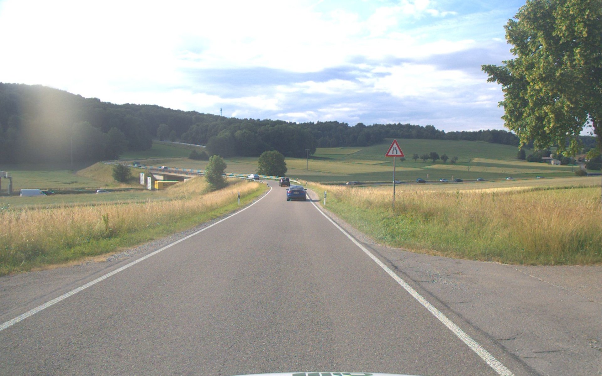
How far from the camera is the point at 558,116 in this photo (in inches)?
693

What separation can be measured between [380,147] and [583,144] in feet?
27.7

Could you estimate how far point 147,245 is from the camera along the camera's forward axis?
13313 millimetres

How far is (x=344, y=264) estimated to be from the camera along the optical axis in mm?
9948

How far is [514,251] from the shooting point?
35.6 feet

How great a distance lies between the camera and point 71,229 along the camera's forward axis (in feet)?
44.1

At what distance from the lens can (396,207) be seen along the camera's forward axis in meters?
21.5

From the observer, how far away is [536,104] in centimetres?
1868

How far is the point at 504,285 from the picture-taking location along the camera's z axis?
8112 mm

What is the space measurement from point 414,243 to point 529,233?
3.04m

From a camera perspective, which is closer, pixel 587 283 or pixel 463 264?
pixel 587 283

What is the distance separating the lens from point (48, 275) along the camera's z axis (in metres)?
8.89

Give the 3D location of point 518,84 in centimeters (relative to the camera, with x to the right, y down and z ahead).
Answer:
(786, -356, 1873)

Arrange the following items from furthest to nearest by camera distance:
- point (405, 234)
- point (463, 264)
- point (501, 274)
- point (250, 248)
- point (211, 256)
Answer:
point (405, 234), point (250, 248), point (211, 256), point (463, 264), point (501, 274)

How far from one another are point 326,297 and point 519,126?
50.3 ft

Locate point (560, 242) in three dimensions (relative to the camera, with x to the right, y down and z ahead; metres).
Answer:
(5.32, 1.16, 10.59)

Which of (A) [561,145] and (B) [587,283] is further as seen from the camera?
(A) [561,145]

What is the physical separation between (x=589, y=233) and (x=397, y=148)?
11571 millimetres

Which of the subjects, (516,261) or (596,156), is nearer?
(516,261)

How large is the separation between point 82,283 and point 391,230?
12.0m

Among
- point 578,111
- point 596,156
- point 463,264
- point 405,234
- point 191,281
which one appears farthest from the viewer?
point 596,156

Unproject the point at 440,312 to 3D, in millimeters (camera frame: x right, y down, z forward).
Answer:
(1649, 1494, 6232)

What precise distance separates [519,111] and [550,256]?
35.9ft
